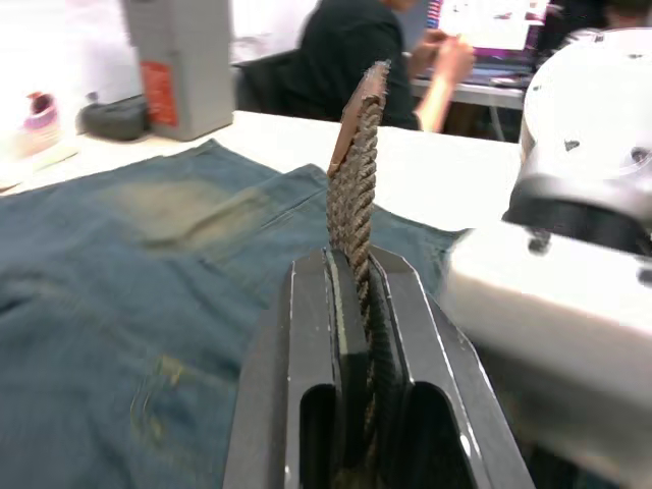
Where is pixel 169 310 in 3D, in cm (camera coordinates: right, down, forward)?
(-10.1, 4.3, 26.0)

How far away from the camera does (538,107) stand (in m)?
0.14

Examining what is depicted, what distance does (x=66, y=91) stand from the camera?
1.768 ft

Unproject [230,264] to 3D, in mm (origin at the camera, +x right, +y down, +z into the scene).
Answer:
(-73, 16, 312)

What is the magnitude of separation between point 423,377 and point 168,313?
0.23m

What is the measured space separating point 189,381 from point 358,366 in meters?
0.18

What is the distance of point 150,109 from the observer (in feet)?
1.85

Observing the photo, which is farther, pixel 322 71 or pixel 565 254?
pixel 322 71

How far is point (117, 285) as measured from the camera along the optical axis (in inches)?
10.71

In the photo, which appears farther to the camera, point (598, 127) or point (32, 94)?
point (32, 94)

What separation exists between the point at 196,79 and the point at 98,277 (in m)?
0.37

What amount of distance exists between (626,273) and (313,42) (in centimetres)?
92.1

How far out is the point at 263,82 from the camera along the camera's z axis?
2.884 ft

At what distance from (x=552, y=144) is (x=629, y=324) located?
0.08m

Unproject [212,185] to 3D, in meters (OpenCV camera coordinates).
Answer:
(-0.120, -0.062, 0.430)

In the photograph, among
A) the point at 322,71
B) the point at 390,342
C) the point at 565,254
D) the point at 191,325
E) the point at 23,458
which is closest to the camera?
the point at 390,342

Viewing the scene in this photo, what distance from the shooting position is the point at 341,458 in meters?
0.06

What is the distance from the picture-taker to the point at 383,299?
7.0 cm

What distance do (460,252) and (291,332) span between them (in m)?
0.04

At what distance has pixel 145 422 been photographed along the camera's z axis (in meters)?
0.20

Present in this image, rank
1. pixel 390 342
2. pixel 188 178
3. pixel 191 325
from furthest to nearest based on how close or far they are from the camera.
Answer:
pixel 188 178 > pixel 191 325 > pixel 390 342

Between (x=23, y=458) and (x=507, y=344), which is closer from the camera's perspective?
(x=507, y=344)

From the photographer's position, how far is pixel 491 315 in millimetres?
79
